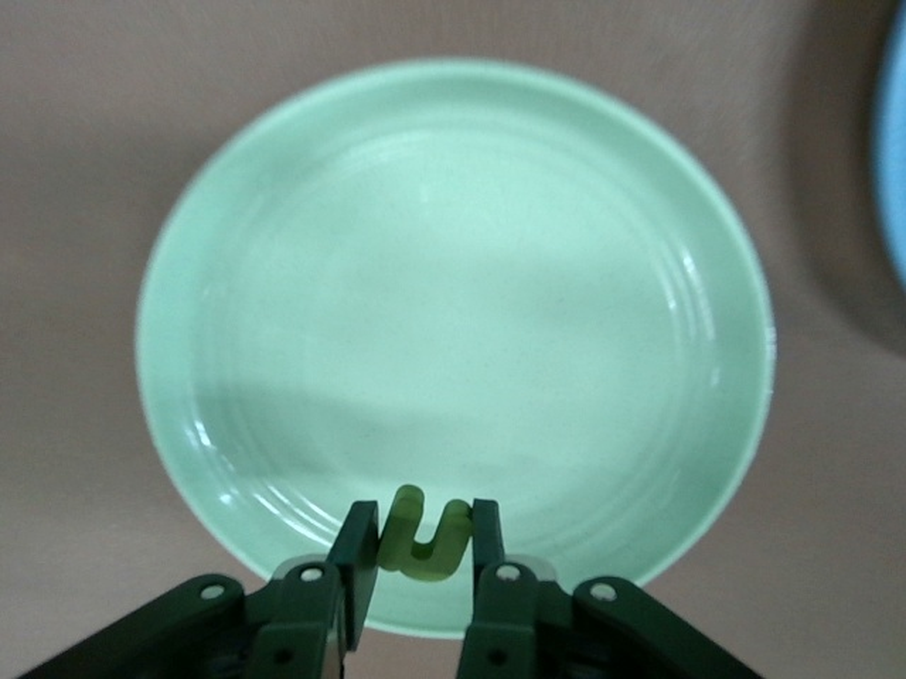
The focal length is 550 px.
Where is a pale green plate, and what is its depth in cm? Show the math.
Pixel: (256, 285)
Edge pixels: (138, 309), (774, 335)
Size in pixels = sqrt((774 - 138)**2 + (335 - 309)**2) = 637 px
Real size ~ 18.9 cm
Depth = focal length * real size / size in pixels = 550 * 18.9 / 637 = 16.3 cm
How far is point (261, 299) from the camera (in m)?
0.183
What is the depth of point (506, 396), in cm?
19.8
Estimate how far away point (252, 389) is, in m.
0.195
